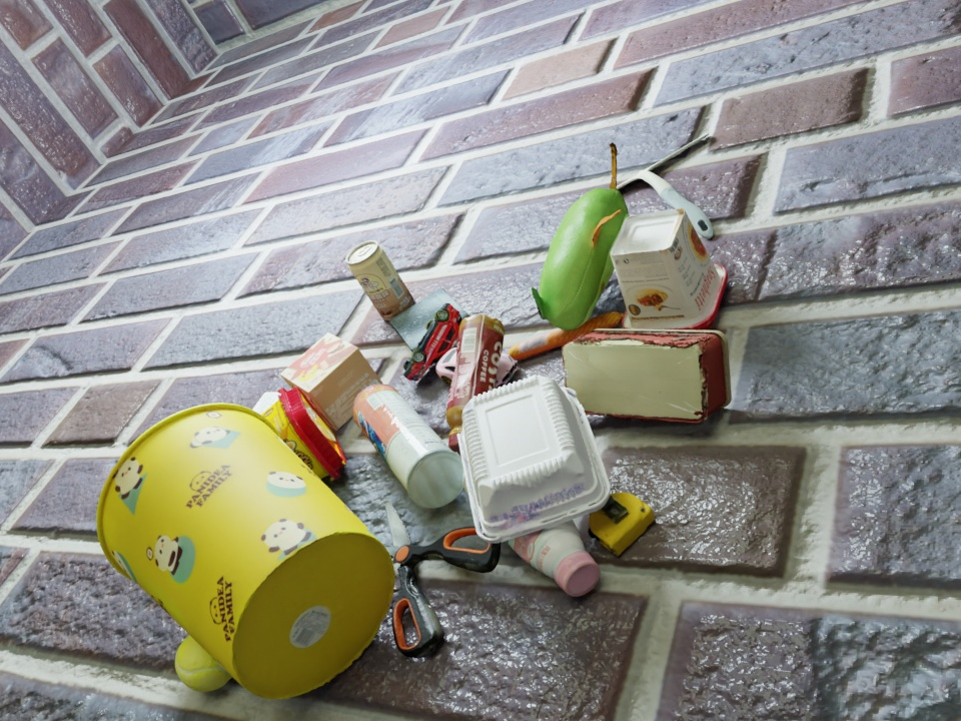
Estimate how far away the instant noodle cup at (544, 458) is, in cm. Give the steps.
Edge pixels: (503, 385), (550, 528)
True size parallel to the image plane ≈ 15.0 cm
Apparent size = √((550 - 503)² + (528 - 385)²) = 151 px
Focal length ≈ 920 px
Distance = focal length · true size / apparent size = 920 · 15.0 / 151 = 91.4 cm
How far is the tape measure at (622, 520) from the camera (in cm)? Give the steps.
Edge pixels: (601, 544), (644, 502)
True size parallel to the image plane ≈ 5.9 cm
Apparent size = √((644 - 601)² + (544 - 502)²) = 60 px
Distance = focal length · true size / apparent size = 920 · 5.9 / 60 = 90.5 cm
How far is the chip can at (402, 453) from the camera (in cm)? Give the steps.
Edge pixels: (368, 386), (451, 501)
True size parallel to the image plane ≈ 17.0 cm
Apparent size = √((451 - 368)² + (501 - 386)²) = 142 px
Distance = focal length · true size / apparent size = 920 · 17.0 / 142 = 110.1 cm
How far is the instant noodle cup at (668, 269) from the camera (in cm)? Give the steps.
Edge pixels: (671, 209), (670, 329)
True size parallel to the image plane ≈ 14.0 cm
Apparent size = √((671 - 670)² + (329 - 209)²) = 120 px
Distance = focal length · true size / apparent size = 920 · 14.0 / 120 = 107.3 cm
